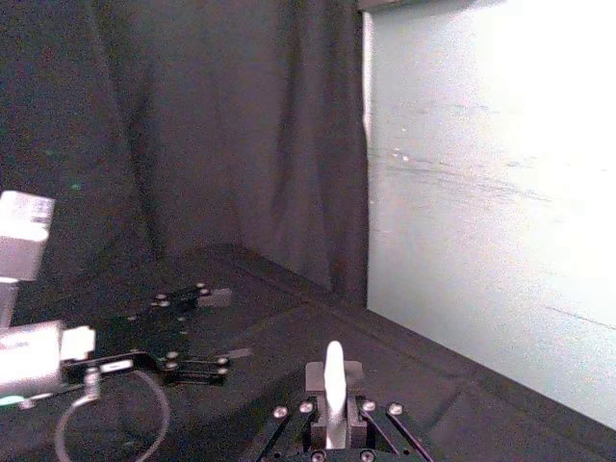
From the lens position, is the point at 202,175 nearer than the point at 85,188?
No

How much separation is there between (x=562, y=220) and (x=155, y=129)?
2.419 ft

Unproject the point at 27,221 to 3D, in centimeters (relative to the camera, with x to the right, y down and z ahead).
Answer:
(-16.6, -0.6, 22.2)

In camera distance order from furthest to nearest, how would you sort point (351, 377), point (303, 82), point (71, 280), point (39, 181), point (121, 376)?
point (303, 82), point (71, 280), point (39, 181), point (121, 376), point (351, 377)

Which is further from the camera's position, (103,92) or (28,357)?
(103,92)

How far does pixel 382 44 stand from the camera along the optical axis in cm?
78.8

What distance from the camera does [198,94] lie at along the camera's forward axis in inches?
28.70

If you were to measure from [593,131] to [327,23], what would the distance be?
1.699ft

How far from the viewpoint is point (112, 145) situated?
67.4 cm

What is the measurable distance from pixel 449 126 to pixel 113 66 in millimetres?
614

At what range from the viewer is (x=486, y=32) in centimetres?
63.6

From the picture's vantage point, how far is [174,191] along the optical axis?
77.3 centimetres

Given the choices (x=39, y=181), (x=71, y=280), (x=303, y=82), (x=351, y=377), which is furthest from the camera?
(x=303, y=82)

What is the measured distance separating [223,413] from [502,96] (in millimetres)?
647

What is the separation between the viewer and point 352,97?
816 millimetres

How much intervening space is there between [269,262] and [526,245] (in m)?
0.481

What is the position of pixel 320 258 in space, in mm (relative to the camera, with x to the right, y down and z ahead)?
(31, 68, 954)

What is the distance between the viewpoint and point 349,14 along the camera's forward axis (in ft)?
2.516

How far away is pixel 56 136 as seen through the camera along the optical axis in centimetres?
62.3

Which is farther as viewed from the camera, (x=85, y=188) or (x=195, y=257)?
(x=195, y=257)

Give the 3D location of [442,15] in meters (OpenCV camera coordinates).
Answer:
(0.245, -0.392, 0.682)

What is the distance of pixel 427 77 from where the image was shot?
73.4 centimetres

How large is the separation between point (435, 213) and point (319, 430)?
28.80 inches
